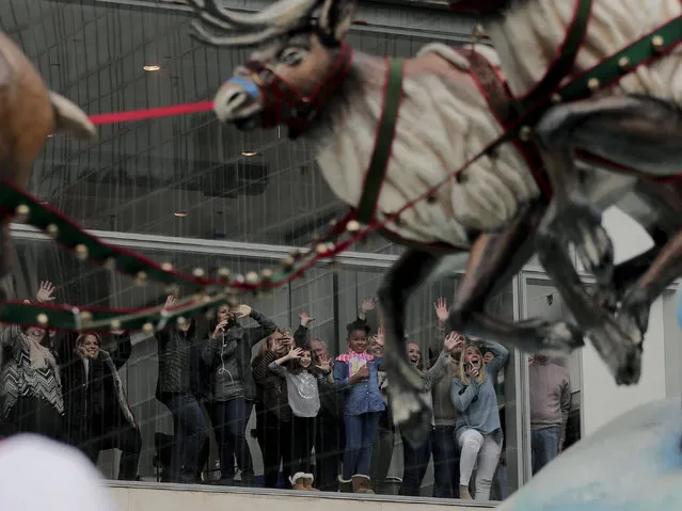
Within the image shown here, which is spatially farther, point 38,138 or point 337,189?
point 337,189

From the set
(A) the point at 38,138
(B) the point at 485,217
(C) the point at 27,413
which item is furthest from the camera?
(C) the point at 27,413

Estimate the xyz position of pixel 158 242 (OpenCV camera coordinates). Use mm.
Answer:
(-1549, -109, 22647)

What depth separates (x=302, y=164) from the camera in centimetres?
2283

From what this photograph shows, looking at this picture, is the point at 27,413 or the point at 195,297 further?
the point at 27,413

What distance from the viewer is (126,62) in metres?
22.8

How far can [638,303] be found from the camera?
36.0 feet

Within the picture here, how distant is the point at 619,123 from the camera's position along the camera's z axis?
10.5 m

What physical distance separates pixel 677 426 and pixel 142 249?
12433mm

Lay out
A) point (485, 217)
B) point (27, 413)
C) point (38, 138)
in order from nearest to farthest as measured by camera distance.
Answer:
point (38, 138), point (485, 217), point (27, 413)

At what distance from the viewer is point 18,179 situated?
928 centimetres

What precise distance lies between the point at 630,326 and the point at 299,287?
1213 cm

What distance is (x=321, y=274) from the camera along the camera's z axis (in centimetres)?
2339

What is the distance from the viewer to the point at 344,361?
71.1ft

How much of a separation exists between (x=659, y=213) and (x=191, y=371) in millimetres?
9408

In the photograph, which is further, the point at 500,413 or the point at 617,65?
the point at 500,413

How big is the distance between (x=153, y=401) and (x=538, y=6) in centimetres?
1098

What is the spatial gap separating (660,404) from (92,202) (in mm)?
11907

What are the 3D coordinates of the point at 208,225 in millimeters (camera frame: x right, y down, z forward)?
(-1140, -257, 22983)

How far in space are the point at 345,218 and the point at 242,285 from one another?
1.05 metres

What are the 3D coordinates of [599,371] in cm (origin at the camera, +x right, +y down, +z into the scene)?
(233, 105, 2407)

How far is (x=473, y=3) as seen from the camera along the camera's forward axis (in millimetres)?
10699

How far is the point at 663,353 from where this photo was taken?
80.3ft
